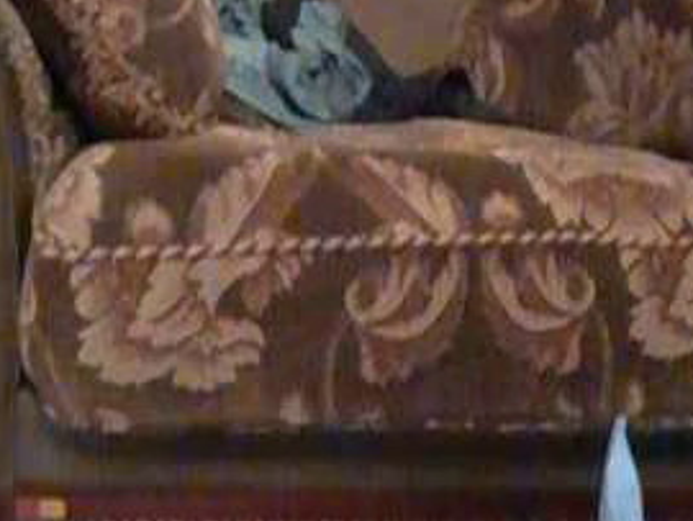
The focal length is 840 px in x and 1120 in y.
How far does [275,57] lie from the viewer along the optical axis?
138.9 centimetres

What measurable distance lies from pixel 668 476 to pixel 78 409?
0.764m

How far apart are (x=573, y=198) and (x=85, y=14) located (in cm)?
56.7

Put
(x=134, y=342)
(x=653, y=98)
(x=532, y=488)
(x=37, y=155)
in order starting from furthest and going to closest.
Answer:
(x=653, y=98), (x=532, y=488), (x=37, y=155), (x=134, y=342)

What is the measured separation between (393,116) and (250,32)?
273 mm

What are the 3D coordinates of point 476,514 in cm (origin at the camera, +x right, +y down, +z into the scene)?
(16.9, 24.8, 106.8)

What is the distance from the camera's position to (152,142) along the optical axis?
37.80 inches

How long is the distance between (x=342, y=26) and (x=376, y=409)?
2.564 feet

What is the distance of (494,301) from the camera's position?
0.925m

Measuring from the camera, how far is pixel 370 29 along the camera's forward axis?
173.5 centimetres

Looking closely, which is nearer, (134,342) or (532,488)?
(134,342)

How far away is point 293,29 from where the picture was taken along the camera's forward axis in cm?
145.2

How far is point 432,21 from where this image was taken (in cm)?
176.3

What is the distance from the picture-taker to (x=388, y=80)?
1565 mm

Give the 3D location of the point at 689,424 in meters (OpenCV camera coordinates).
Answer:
(0.410, 0.148, 0.987)

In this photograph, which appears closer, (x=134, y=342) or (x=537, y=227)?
(x=134, y=342)

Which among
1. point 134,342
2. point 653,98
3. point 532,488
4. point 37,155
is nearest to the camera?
point 134,342

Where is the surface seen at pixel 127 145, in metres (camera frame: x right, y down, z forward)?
(-0.246, -0.095, 0.951)

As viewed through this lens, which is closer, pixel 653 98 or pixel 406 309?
pixel 406 309

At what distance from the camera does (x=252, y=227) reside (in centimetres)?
88.4

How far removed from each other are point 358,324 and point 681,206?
0.411 m

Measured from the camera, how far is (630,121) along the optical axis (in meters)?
1.554

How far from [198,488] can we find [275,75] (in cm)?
56.8
